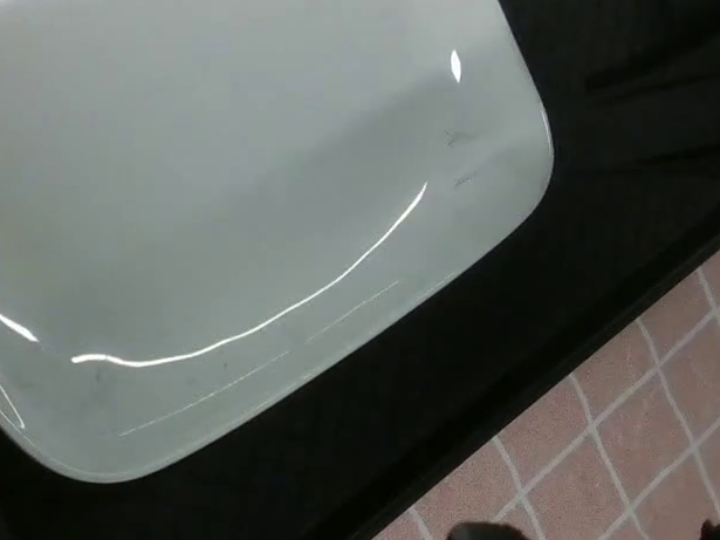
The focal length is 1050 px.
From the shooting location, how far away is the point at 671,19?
1.607 ft

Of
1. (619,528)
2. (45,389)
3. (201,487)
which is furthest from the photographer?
(619,528)

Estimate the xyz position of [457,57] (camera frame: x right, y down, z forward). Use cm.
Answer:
(3.4, -7.6, 39.4)

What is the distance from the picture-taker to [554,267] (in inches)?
16.86

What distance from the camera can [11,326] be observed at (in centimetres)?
27.7

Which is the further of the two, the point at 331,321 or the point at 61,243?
the point at 331,321

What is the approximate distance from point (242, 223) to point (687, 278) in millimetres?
228

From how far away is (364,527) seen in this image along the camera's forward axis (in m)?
0.350

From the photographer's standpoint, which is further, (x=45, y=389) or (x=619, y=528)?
(x=619, y=528)

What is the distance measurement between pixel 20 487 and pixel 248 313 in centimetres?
8.9

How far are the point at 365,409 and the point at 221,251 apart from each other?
0.257 feet

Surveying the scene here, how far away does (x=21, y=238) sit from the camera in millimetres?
286

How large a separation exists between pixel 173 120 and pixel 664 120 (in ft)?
0.504

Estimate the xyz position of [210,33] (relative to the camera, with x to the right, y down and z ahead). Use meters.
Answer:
(-0.048, -0.075, 0.338)

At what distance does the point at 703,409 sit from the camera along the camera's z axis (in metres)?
0.476

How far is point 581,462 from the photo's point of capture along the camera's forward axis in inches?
16.84

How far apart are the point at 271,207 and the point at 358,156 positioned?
0.042 metres

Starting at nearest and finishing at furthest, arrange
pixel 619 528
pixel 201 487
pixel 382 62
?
1. pixel 201 487
2. pixel 382 62
3. pixel 619 528

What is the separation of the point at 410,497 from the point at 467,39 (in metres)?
0.164

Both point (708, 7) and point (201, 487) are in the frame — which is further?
point (708, 7)

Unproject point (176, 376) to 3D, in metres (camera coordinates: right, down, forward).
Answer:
(-0.054, 0.031, 0.305)

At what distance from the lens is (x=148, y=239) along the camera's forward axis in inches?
12.30

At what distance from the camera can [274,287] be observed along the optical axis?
0.336 m
